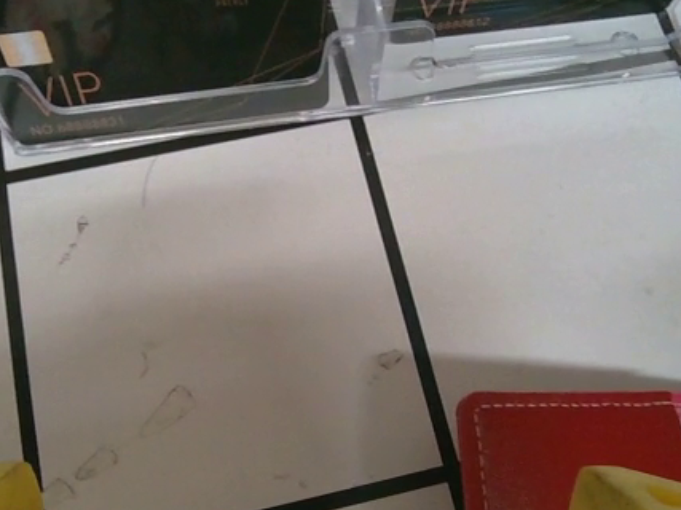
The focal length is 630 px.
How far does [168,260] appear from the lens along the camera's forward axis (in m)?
0.163

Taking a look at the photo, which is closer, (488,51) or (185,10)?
(185,10)

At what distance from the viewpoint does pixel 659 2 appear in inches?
7.62

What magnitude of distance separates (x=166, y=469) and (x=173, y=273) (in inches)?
1.93

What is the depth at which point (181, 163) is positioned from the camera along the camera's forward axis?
17.1 cm

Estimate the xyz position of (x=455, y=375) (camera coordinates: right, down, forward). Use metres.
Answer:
(0.029, 0.031, 0.162)

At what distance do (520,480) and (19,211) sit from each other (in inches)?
5.68

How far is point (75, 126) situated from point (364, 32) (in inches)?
3.29

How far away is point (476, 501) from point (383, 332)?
0.149 feet

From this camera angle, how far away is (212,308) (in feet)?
0.528

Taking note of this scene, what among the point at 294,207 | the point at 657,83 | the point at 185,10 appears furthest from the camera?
the point at 657,83

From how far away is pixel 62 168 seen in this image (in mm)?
167

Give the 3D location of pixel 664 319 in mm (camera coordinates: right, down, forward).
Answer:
(86, 17, 172)

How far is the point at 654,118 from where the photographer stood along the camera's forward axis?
0.189m

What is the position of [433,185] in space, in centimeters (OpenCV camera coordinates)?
(2.5, -1.9, 17.6)

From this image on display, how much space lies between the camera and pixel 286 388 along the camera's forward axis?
6.19 inches

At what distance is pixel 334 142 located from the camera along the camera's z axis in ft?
0.582

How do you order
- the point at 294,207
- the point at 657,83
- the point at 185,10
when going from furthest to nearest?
the point at 657,83 → the point at 294,207 → the point at 185,10

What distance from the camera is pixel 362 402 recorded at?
158mm

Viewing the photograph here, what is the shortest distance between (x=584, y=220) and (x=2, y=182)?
159 mm

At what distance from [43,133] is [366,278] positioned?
94mm

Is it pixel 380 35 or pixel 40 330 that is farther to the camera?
pixel 380 35
